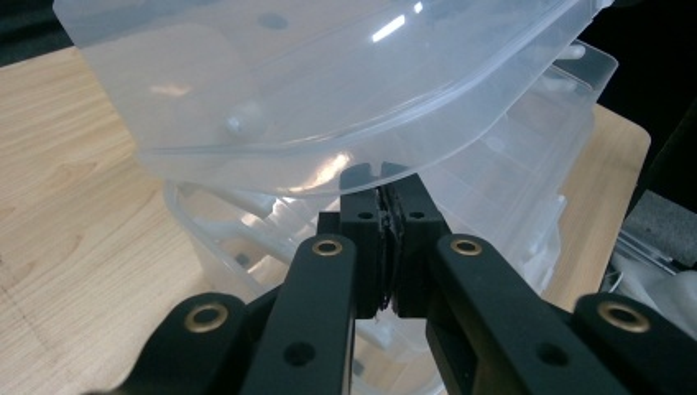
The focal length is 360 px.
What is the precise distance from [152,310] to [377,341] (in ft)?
0.542

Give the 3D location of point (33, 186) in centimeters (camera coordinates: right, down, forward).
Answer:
(-26.6, -0.9, 29.9)

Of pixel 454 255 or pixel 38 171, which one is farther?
pixel 38 171

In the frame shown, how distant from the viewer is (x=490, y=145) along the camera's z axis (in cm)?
42.0

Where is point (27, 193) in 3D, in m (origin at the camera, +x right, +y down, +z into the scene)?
(-0.268, -0.004, 0.295)

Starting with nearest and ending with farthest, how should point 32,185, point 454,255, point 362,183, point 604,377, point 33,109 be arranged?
point 604,377 < point 454,255 < point 362,183 < point 32,185 < point 33,109

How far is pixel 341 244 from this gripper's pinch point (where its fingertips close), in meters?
0.033

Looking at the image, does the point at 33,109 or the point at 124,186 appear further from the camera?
the point at 33,109

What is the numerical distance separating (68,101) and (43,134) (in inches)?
1.90

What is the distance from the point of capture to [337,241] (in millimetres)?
80

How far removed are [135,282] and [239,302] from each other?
24.9 centimetres

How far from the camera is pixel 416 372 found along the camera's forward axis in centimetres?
25.8

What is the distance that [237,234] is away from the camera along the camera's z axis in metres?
0.293

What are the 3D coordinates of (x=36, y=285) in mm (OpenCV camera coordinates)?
(-223, 63, 253)

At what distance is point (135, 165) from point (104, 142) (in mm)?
45

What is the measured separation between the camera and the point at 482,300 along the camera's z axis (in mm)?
61

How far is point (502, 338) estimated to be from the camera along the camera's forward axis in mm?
53

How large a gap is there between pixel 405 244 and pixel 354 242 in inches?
0.48

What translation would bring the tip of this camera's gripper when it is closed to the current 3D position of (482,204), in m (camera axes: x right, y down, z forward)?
(0.132, 0.012, 0.256)

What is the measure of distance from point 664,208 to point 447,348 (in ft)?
5.216

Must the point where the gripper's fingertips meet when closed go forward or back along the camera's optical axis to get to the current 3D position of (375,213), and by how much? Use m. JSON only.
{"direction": "back", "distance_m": 0.018}

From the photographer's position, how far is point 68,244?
10.80 inches

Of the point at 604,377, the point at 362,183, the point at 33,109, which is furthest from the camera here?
the point at 33,109

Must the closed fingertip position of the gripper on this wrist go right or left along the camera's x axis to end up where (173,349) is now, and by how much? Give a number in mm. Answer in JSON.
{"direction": "left", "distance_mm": 31}

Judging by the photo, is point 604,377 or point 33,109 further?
point 33,109

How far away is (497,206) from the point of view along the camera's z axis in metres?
0.365

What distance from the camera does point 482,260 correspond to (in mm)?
72
